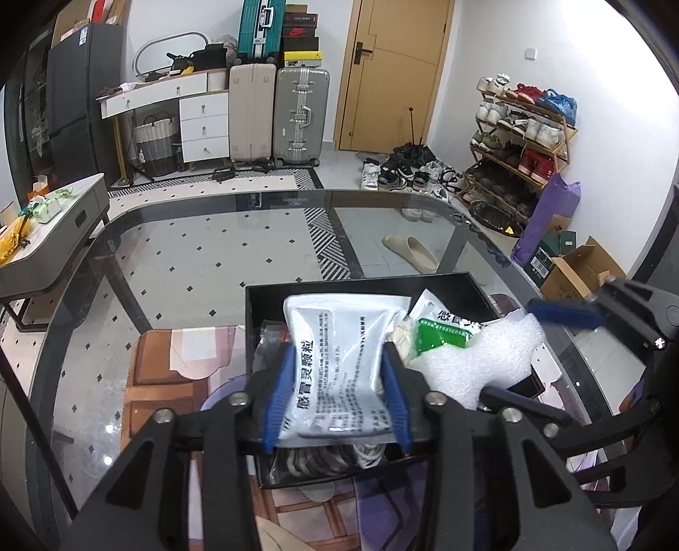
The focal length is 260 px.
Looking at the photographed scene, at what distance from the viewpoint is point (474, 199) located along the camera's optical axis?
1.600m

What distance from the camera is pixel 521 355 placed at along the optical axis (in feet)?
0.386

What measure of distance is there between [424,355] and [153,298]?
0.923 metres

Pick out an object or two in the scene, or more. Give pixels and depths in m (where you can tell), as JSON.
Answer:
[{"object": "glass table", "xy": [204, 237]}, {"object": "cardboard box", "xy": [582, 271]}, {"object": "shoe rack", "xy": [522, 140]}, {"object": "green-and-white packet", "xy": [441, 333], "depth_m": 0.168}, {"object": "black box", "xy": [323, 293]}, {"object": "white printed pouch", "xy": [340, 360], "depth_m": 0.117}]

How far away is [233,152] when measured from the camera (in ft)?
5.059

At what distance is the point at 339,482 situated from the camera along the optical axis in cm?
13.7

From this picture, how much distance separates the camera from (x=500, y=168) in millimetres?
1402

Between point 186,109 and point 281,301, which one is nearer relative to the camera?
point 281,301

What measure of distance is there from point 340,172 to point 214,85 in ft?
3.648

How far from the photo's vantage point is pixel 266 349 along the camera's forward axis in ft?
0.442

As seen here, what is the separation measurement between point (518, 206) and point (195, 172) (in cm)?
211.4

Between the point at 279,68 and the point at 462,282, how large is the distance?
183.8 centimetres

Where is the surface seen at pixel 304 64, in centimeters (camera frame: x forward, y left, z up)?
(127.9, 22.5, 145.3)

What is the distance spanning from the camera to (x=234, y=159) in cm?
158.1

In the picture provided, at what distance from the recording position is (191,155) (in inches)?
57.35

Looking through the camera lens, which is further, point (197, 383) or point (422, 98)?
point (422, 98)

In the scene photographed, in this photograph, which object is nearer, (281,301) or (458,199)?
(281,301)

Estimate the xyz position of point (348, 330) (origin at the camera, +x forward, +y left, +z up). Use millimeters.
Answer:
(123, -5, -23)
